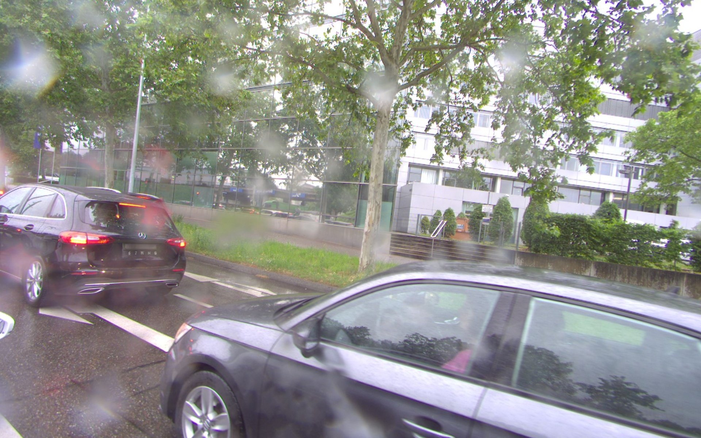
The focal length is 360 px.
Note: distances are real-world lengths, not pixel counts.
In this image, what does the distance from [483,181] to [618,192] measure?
4655cm

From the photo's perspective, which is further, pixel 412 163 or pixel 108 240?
pixel 412 163

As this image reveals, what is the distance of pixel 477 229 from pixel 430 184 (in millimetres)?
15186

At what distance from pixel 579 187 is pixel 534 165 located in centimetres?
4447

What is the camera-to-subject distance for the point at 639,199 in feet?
83.2

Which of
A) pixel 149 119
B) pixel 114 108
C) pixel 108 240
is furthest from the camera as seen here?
pixel 149 119

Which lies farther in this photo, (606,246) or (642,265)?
(606,246)

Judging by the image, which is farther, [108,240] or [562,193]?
[562,193]

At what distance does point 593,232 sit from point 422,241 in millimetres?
7824

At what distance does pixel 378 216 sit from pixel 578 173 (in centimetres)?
4523

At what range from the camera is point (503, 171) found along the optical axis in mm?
44470

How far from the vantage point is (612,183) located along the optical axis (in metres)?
45.5

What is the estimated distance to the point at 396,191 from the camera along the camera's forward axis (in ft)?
63.6

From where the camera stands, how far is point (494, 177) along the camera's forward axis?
151ft

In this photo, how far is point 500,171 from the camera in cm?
4440

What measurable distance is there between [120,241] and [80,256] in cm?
46

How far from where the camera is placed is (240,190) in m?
26.0

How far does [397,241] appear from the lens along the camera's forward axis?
2010 cm

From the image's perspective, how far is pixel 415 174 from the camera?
45.0m

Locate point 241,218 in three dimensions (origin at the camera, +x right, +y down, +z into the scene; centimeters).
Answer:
(-782, -72, 2560)

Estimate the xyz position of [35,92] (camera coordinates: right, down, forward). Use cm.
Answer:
(-1684, -697, 1918)

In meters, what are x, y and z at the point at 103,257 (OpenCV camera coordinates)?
(-3.19, 0.35, 4.62)

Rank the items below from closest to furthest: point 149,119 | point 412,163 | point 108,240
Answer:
point 108,240, point 149,119, point 412,163
